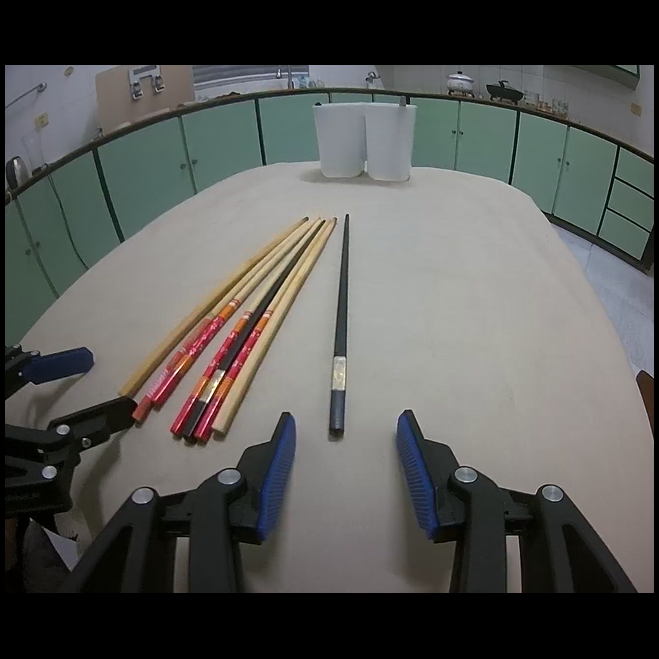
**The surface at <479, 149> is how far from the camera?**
171.3 centimetres

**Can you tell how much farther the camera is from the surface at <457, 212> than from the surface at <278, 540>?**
21.5 centimetres

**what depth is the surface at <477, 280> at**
20.1 centimetres

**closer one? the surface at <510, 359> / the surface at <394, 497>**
The surface at <394, 497>

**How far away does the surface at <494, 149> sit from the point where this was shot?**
162.8 centimetres

